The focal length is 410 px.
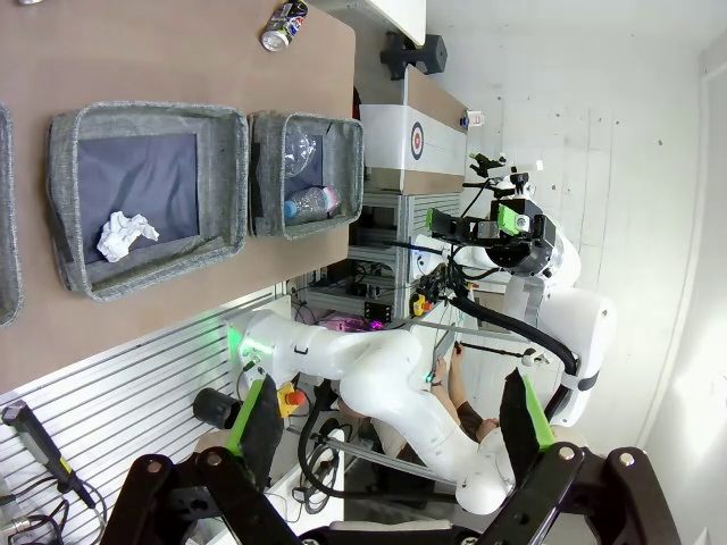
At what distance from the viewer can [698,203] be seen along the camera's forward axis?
2456 millimetres

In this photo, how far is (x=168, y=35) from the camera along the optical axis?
0.474 m

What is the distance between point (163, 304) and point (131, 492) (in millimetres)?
546

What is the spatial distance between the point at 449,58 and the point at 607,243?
2.056 metres

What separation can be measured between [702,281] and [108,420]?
137.57 inches

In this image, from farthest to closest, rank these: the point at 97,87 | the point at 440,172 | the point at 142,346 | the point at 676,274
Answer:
1. the point at 676,274
2. the point at 440,172
3. the point at 142,346
4. the point at 97,87

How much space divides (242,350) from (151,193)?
50.3 cm

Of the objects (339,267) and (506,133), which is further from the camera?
(506,133)

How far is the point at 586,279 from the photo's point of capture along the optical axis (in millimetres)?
3087

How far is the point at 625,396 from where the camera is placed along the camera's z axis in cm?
308.1

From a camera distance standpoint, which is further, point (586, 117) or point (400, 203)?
point (586, 117)

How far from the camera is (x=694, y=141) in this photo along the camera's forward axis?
234.6 centimetres

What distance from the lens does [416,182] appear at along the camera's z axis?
1.901 meters

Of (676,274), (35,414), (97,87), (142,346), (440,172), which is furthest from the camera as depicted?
(676,274)

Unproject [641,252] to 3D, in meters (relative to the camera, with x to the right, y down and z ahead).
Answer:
(2.179, -0.220, 2.797)

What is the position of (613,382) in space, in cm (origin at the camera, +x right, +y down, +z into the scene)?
(216.1, 89.8, 311.8)

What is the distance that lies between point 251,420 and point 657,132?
350.9 cm

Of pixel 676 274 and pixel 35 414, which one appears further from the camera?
pixel 676 274

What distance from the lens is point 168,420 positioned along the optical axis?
30.07 inches

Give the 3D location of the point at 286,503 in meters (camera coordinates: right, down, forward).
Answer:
(-0.224, 0.611, 1.001)

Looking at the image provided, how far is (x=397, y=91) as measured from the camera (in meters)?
1.741

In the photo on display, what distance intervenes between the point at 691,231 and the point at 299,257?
10.421 feet

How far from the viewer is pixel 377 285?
8.967 ft
